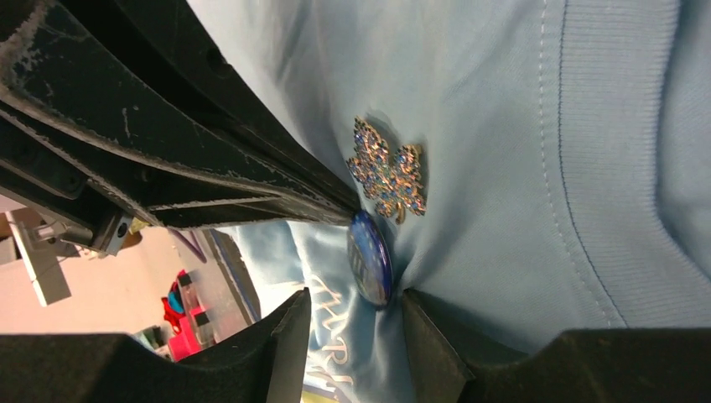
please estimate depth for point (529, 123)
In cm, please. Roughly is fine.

8 centimetres

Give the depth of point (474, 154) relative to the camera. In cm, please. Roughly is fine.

9 centimetres

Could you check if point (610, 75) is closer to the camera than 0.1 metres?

yes

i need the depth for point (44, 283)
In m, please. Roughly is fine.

1.14 metres

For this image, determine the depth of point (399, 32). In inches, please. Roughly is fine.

4 inches

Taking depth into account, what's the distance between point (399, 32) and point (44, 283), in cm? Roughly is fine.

148 centimetres

